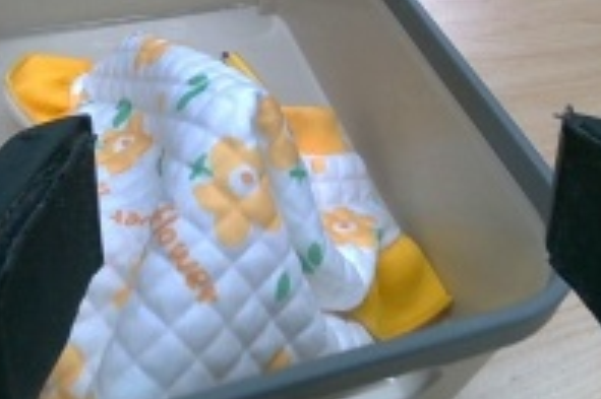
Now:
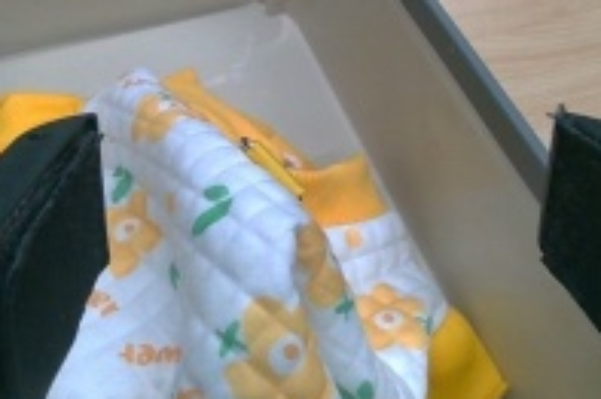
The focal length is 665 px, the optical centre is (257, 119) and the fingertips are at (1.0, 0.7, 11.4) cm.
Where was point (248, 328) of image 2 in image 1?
[214, 159]
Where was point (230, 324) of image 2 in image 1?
[199, 156]
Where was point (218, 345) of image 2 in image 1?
[188, 172]
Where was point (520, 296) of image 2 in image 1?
[467, 227]
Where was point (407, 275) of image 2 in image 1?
[366, 206]
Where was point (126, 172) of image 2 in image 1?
[127, 102]
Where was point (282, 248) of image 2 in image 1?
[245, 105]
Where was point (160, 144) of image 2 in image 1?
[156, 64]
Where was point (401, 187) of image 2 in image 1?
[365, 142]
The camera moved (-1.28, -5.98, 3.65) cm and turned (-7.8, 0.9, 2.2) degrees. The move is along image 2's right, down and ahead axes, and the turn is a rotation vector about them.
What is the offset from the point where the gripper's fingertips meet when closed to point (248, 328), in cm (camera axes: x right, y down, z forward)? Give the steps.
Same point in image 1: (214, 159)
Lens distortion: small
Without the rotation = (214, 159) rotated by (7.8, -0.9, -2.2) degrees = (203, 70)
Shift in y = 70 - 328 = -258 px
Pixels from centre = 70 - 119 = -49 px
Depth = (focal length * move down - pixels from centre * move ahead) / shift = (665 * (-5.98) - (-49) * 3.65) / (-258) = (-3976.7 - (-178.85)) / (-258) = -3797.85 / (-258) = 14.7 cm
Right of the camera = (x - centre x) * depth / focal length = (248 - 257) * 14.7 / 665 = -0.2 cm
Down from the camera = (y - centre y) * depth / focal length = (328 - 119) * 14.7 / 665 = 4.6 cm
From the fingertips = (right, down, depth) - fingertips = (-0.2, 4.6, 14.7) - (1.0, 0.7, 11.4) = (-1.2, 3.9, 3.3) cm
Between the fingers? no
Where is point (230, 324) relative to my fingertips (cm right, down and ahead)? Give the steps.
Same point in image 1: (199, 156)
Lens distortion: small
Without the rotation = (199, 156) rotated by (7.8, -0.9, -2.2) degrees = (188, 68)
Shift in y = 68 - 324 = -256 px
Pixels from centre = 68 - 119 = -51 px
Depth = (focal length * move down - pixels from centre * move ahead) / shift = (665 * (-5.98) - (-51) * 3.65) / (-256) = (-3976.7 - (-186.15)) / (-256) = -3790.55 / (-256) = 14.8 cm
Right of the camera = (x - centre x) * depth / focal length = (230 - 257) * 14.8 / 665 = -0.6 cm
Down from the camera = (y - centre y) * depth / focal length = (324 - 119) * 14.8 / 665 = 4.6 cm
From the fingertips = (right, down, depth) - fingertips = (-0.6, 4.6, 14.8) - (1.0, 0.7, 11.4) = (-1.6, 3.9, 3.4) cm
Between the fingers? no
